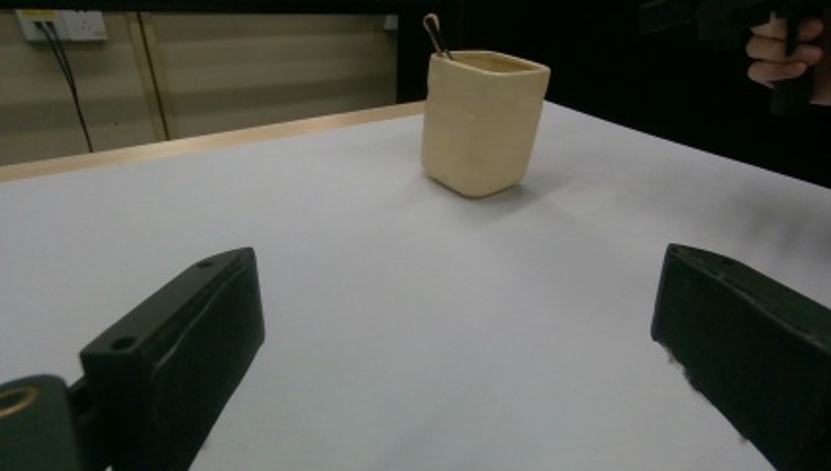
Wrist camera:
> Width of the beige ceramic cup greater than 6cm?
yes
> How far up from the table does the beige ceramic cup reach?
10.9cm
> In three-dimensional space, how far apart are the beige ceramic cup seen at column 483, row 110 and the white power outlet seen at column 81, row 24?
127.6cm
